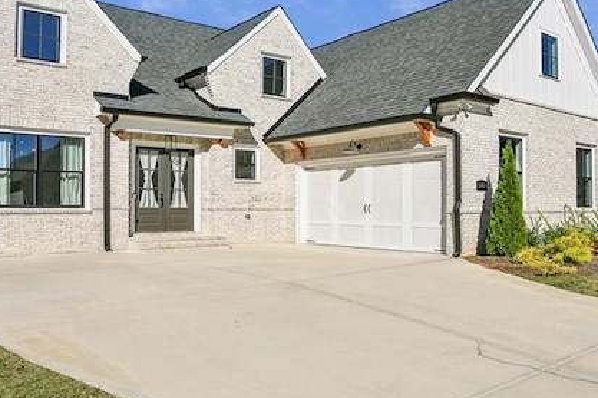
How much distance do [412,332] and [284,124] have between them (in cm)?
1206

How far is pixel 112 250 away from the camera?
14.3 m

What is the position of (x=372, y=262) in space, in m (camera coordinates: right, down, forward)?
(1.70, 1.46, 12.51)

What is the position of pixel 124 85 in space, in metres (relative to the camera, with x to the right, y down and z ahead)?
(-4.82, -3.13, 14.71)

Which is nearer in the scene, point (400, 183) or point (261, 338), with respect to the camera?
point (261, 338)

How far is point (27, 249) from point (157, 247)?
3072 mm

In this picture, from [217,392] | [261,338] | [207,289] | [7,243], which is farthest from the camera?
[7,243]

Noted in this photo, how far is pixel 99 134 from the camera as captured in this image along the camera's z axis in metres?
14.3

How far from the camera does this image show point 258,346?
5.92 m

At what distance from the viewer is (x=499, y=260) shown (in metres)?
12.4

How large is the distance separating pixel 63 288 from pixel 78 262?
3411mm

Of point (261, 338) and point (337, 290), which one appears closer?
point (261, 338)

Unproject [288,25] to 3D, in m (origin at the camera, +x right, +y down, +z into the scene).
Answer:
(-0.36, -6.10, 18.67)

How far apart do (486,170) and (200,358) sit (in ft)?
34.3

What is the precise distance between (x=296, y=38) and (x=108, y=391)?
1624 centimetres

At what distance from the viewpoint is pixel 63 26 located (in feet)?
45.2

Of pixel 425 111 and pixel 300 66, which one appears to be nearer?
pixel 425 111

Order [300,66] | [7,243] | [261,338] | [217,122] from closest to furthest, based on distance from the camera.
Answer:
[261,338], [7,243], [217,122], [300,66]

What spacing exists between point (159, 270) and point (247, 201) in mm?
6698

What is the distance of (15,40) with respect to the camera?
13.1 meters

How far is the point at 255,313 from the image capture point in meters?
7.33

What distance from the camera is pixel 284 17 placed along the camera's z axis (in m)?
18.5

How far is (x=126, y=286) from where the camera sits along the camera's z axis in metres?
9.03
